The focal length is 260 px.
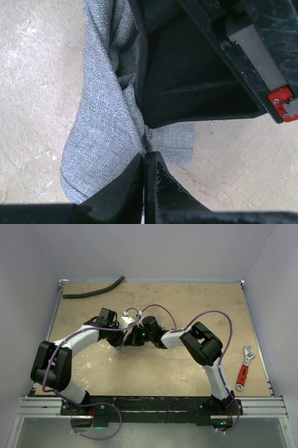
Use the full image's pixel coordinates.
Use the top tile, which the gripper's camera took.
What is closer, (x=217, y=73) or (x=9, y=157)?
(x=217, y=73)

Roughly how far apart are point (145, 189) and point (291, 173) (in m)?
0.15

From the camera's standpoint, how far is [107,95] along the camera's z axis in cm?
14.4

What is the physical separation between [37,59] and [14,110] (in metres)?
0.04

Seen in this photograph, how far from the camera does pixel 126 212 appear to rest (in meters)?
0.07

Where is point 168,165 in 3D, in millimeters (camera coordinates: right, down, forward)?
(14, 39, 191)

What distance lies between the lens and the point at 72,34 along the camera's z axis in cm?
16.5

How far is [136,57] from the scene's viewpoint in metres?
0.15

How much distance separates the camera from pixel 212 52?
10.5 cm

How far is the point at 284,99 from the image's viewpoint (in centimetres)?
9.1

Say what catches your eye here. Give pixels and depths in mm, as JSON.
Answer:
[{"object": "napkin", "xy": [101, 129], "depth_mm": 148}]

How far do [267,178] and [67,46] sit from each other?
174mm

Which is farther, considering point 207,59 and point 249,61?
point 207,59

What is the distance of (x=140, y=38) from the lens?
98 mm

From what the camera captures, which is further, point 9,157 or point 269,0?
point 9,157

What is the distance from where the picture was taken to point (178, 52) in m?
0.11

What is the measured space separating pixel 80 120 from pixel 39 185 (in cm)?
7.2

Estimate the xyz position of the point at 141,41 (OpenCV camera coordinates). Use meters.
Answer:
(-0.003, -0.027, 0.100)
